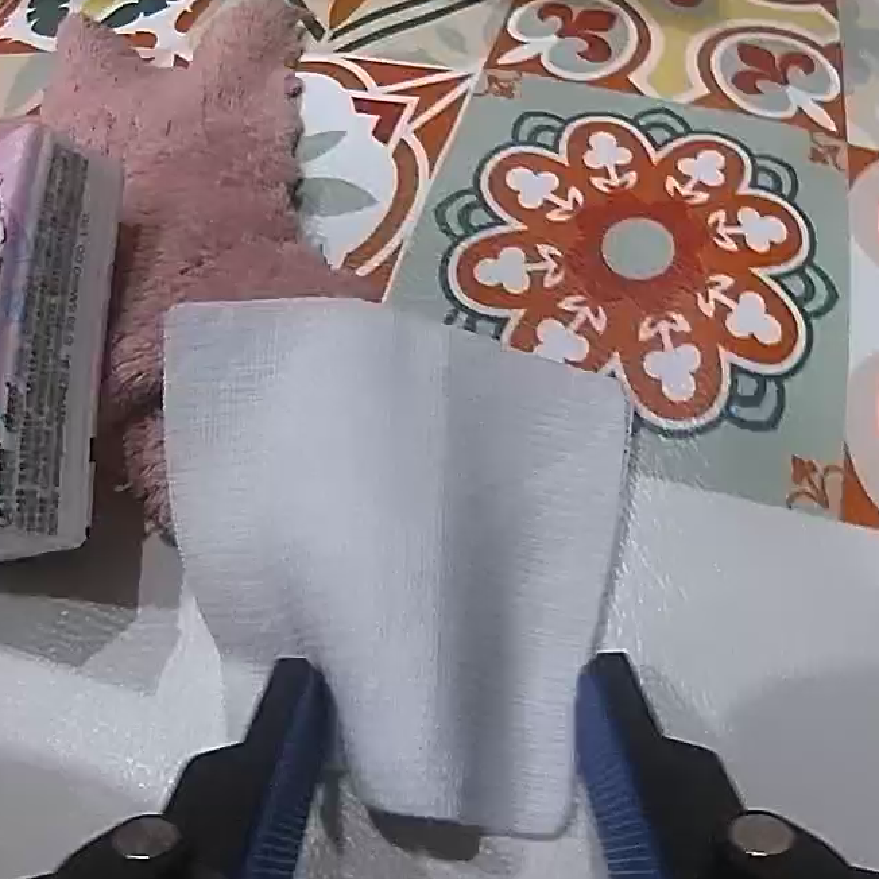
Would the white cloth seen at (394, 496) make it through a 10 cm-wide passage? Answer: yes
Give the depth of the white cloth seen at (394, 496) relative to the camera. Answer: approx. 12.2 cm
